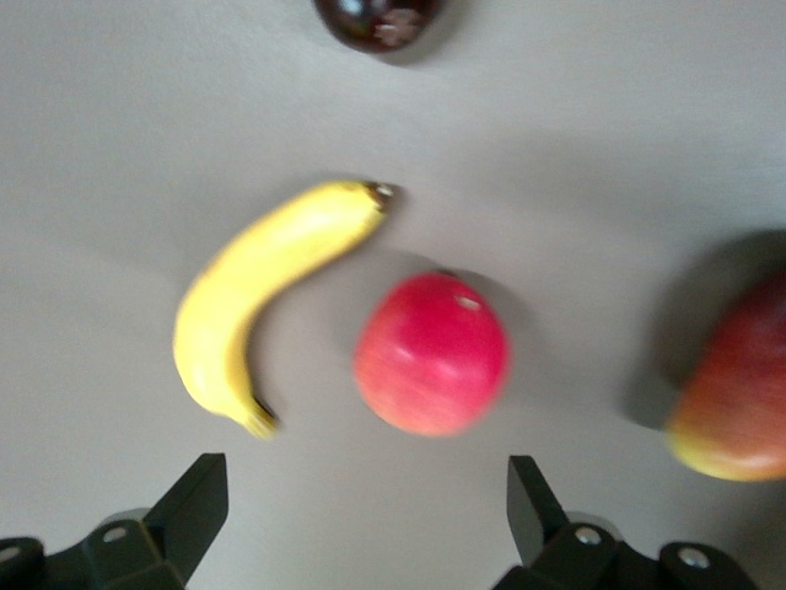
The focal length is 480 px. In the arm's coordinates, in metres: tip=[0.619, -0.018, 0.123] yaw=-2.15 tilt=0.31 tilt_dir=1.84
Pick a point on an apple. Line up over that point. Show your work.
Apple: at (432, 353)
Where the gripper would land: (400, 397)
Offset right in the image ≈ 0.015 m
Offset up in the image ≈ 0.022 m
Image right, in the arm's axes = (cos(yaw), sin(yaw)) = (cos(-2.15), sin(-2.15)) = (-0.547, -0.837)
Image up, in the arm's axes = (-sin(yaw), cos(yaw)) = (0.837, -0.547)
Move = offset right × image right + offset up × image up = 0.015 × (-0.547, -0.837) + 0.022 × (0.837, -0.547) = (0.010, -0.025) m
New position = tip + move = (0.619, -0.018) + (0.010, -0.025) = (0.629, -0.043) m
Distance to move = √(0.010² + (-0.025)²) = 0.027 m
Lined up before the move (within 0.02 m)? 0.027 ≥ 0.02, so no
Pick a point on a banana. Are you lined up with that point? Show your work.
Banana: at (334, 215)
Where the gripper would land: (400, 397)
Offset right in the image ≈ -0.039 m
Offset up in the image ≈ 0.076 m
Image right, in the arm's axes = (cos(yaw), sin(yaw)) = (cos(-2.15), sin(-2.15)) = (-0.547, -0.837)
Image up, in the arm's axes = (-sin(yaw), cos(yaw)) = (0.837, -0.547)
Move = offset right × image right + offset up × image up = -0.039 × (-0.547, -0.837) + 0.076 × (0.837, -0.547) = (0.085, -0.009) m
New position = tip + move = (0.619, -0.018) + (0.085, -0.009) = (0.704, -0.027) m
Distance to move = √(0.085² + (-0.009)²) = 0.085 m
Lined up (within 0.02 m)? 0.085 ≥ 0.02, so no
